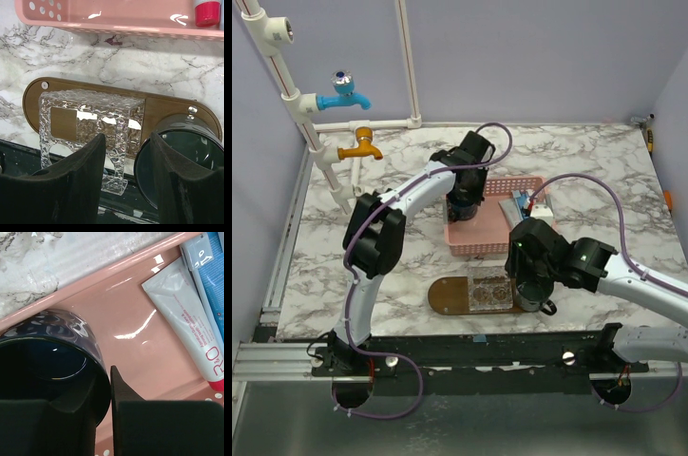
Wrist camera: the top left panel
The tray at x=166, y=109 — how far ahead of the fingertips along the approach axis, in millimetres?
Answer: 80 millimetres
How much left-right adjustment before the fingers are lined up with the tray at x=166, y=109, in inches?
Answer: 1.9 inches to the right
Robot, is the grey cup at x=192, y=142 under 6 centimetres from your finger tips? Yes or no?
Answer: No
